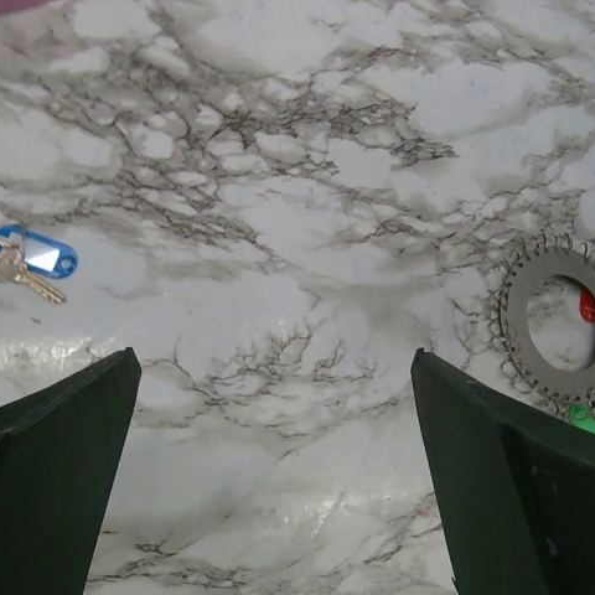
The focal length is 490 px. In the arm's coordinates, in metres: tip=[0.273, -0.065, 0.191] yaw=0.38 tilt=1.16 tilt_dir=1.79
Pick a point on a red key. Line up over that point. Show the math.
Red key: pixel (590, 309)
Spot straight below the gripper: (191, 399)
Gap right in the image ≈ 0.360 m
Gap up in the image ≈ 0.087 m
Image right, in the arm's axes = (cos(yaw), sin(yaw)) = (cos(0.38), sin(0.38)) = (0.929, 0.371)
Image up, in the arm's axes = (-sin(yaw), cos(yaw)) = (-0.371, 0.929)
Move = gap right * image right + gap up * image up = 0.360 * (0.929, 0.371) + 0.087 * (-0.371, 0.929) = (0.302, 0.214) m
Target = tip + move = (0.273, -0.065) + (0.302, 0.214) = (0.575, 0.149) m
Distance to move = sqrt(0.302^2 + 0.214^2) = 0.370 m
Lined up before moving (within 0.02 m)? 0.370 >= 0.02, so no
